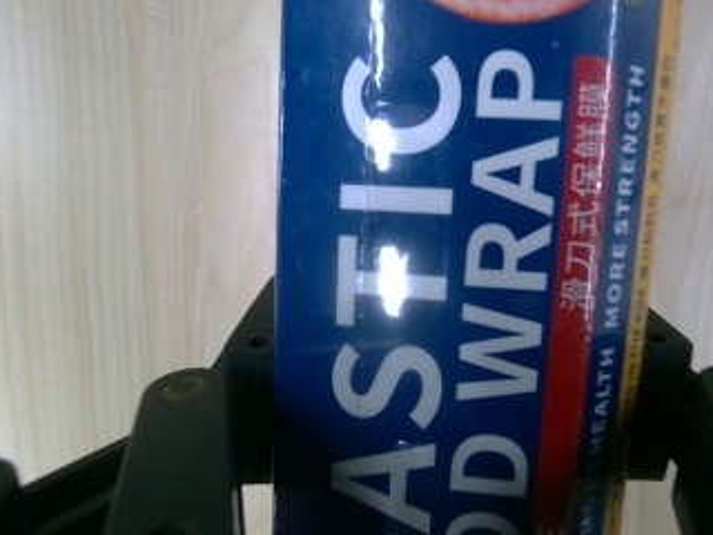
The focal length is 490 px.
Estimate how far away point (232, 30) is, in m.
0.195
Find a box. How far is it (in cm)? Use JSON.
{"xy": [477, 108], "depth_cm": 6.2}
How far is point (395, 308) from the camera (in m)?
0.066
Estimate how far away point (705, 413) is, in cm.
6.7
